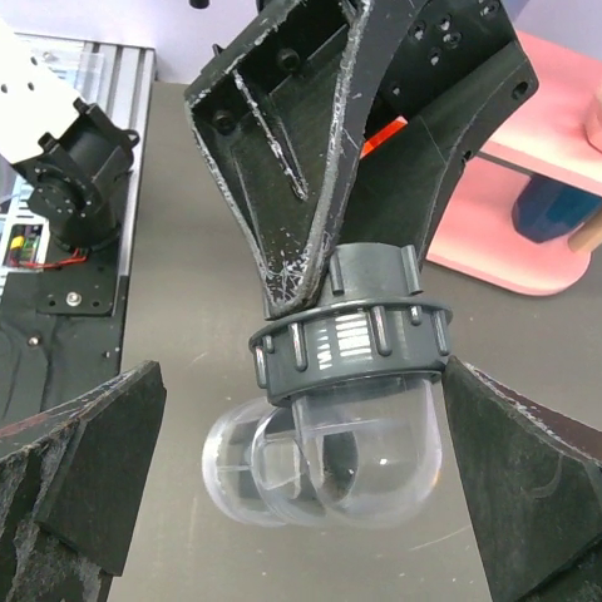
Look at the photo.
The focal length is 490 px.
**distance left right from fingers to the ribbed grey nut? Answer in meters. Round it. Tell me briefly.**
That's 0.02 m right.

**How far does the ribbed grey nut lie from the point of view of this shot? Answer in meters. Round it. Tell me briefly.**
Estimated at 0.14 m.

